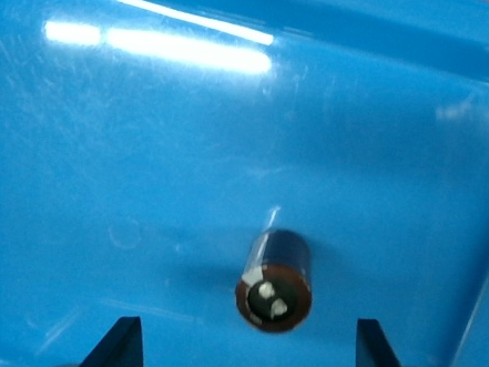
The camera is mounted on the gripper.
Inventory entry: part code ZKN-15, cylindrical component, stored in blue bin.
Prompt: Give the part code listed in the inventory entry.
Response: The part code listed is ZKN-15.

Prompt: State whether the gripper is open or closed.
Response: The gripper is open, with its two fingertips set well apart.

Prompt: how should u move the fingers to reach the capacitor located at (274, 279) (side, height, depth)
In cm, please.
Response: right 1.0cm / up 2.7cm / forward 0.2cm

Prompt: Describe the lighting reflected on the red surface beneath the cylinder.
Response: The surface is actually blue, not red, and it shows bright white streaks of reflected light near the top left.

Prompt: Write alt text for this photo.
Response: A small dark cylindrical part with a brown rim lies in a shiny blue bin between two black gripper fingertips.

